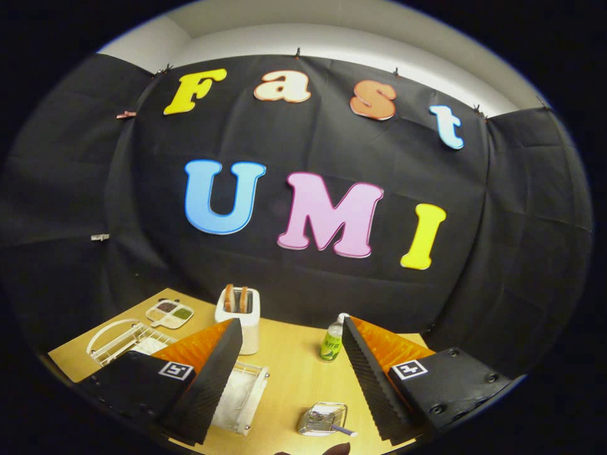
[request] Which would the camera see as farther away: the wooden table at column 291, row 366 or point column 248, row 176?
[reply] point column 248, row 176
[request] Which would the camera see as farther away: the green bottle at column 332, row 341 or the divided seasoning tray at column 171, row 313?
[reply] the divided seasoning tray
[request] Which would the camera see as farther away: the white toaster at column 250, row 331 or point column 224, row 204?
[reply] point column 224, row 204
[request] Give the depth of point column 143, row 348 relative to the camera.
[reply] approximately 34.3 cm
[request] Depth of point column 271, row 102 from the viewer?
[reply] approximately 63.7 cm
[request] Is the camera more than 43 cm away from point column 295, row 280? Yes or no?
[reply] yes
